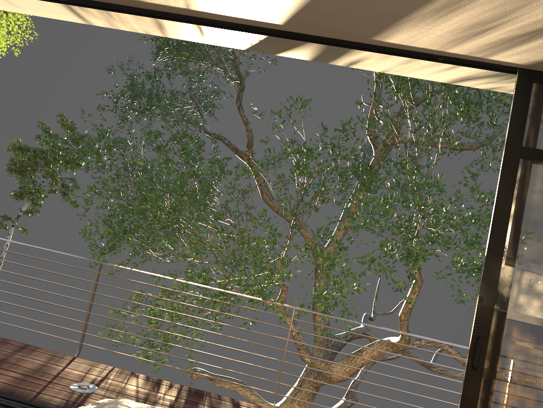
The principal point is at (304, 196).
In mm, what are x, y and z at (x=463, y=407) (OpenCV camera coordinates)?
(830, 1097, 2444)

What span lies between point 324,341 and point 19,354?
8.57m

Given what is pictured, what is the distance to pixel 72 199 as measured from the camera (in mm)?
21408

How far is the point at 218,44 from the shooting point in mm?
3614

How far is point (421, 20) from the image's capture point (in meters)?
2.16

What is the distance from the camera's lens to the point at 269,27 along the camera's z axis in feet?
9.11

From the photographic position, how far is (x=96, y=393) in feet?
10.3

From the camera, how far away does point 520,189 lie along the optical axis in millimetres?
2536

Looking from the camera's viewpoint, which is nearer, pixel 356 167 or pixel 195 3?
pixel 195 3

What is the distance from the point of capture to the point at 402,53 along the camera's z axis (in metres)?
2.74

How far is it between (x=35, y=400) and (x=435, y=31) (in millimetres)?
3111

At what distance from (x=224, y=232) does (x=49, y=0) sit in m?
5.07

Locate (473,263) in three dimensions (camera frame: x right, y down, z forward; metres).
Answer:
(2.24, 0.89, 6.23)

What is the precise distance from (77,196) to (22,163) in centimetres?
1465

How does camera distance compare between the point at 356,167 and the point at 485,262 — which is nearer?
the point at 485,262

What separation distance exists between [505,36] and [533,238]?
106 cm

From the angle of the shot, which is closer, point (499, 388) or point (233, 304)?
point (499, 388)

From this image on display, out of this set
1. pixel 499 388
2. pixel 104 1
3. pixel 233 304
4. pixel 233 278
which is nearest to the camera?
pixel 499 388

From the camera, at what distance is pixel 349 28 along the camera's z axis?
8.18ft

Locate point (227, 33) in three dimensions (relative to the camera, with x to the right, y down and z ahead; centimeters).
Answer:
(-51, -109, 315)

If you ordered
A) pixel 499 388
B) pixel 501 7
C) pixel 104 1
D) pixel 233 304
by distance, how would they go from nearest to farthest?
pixel 501 7 < pixel 499 388 < pixel 104 1 < pixel 233 304

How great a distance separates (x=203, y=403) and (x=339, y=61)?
104 inches

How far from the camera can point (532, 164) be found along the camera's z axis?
2.54 metres
